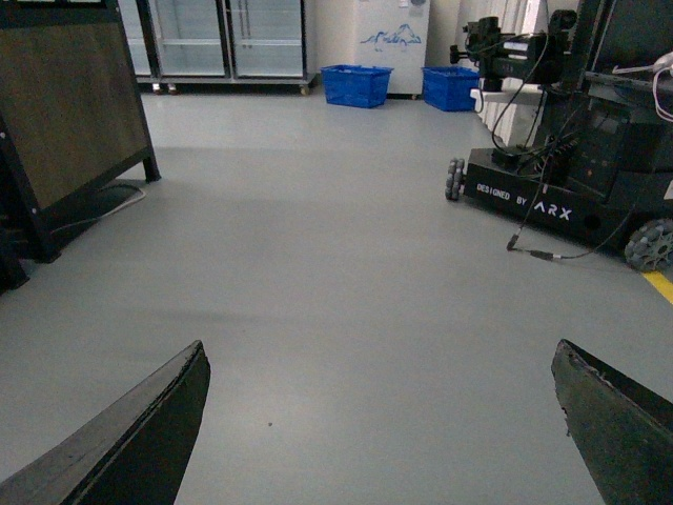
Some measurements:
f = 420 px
In this photo, of point (21, 274) and point (101, 462), the more distant one is point (21, 274).
Between point (33, 471) and point (598, 363), the one that lies farther from the camera is point (598, 363).
Measured from the camera, the farther of point (12, 289) and point (614, 470) is point (12, 289).
In this image, the depth of point (108, 440) is roughly 2.7 inches.
A straight line from point (108, 440) to point (614, 470) would be 3.6 inches long.
